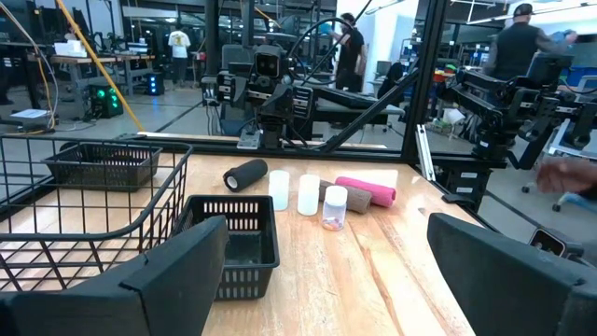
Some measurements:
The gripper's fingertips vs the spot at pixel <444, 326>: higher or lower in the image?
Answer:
In the image, the gripper's fingertips appear higher than the spot at pixel <444, 326>.
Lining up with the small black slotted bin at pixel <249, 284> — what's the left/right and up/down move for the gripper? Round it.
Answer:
In the wrist camera view, aligning the jaws with the small black slotted bin at pixel <249, 284> takes a move of 6 cm left and 15 cm down.
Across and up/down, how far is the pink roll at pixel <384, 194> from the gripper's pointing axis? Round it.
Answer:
In the end effector's frame, pointing the fingers straight at the pink roll at pixel <384, 194> calls for a shift of 13 cm right and 16 cm down.
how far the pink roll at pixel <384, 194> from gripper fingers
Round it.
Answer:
The distance separating the pink roll at pixel <384, 194> from the fingertips is 44 cm.
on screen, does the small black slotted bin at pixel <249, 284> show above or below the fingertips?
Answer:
The small black slotted bin at pixel <249, 284> appears below the fingertips in the image.
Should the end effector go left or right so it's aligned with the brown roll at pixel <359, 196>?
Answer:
The brown roll at pixel <359, 196> lies to the gripper's right.
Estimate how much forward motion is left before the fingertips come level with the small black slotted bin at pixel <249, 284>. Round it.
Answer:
Measured along the approach axis, the fingertips are short of the small black slotted bin at pixel <249, 284> by 15 cm.
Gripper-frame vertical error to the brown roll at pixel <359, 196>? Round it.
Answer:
In the end effector's frame, the vertical correction needed to align with the brown roll at pixel <359, 196> is 16 cm down.
